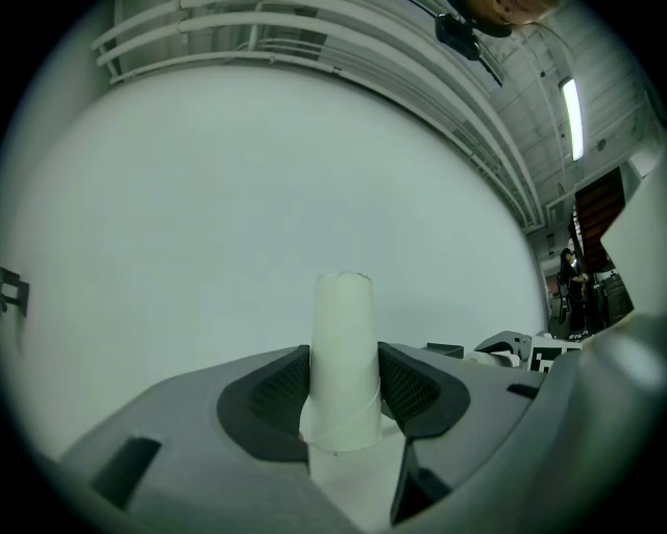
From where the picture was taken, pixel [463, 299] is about 16.0 inches away.
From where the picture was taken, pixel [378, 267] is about 12.8 inches away.
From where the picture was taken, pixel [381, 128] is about 23.4 inches away.
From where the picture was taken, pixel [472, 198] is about 29.6 inches away.
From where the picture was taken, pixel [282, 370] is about 2.9 inches away.
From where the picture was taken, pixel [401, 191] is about 17.8 inches away.
